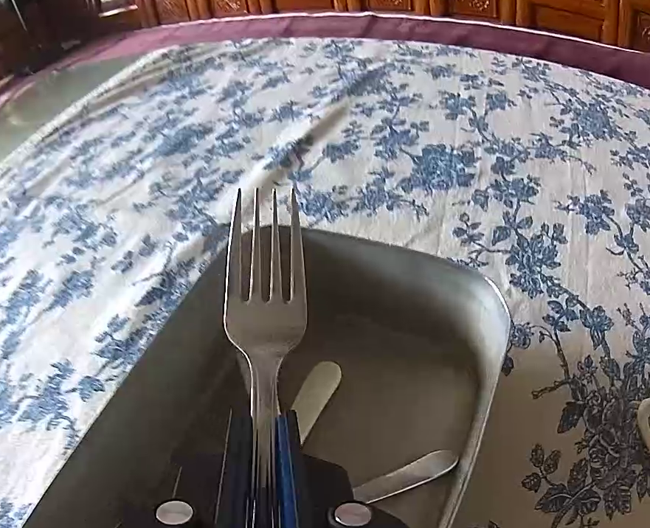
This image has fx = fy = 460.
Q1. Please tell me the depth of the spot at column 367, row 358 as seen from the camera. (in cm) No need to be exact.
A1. 21

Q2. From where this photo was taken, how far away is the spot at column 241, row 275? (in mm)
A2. 160

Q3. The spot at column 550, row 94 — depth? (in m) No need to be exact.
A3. 0.40

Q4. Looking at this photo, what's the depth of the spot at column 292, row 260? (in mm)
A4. 160

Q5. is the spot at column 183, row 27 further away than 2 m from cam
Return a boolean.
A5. False

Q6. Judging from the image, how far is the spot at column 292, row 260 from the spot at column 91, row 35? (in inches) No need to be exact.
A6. 69

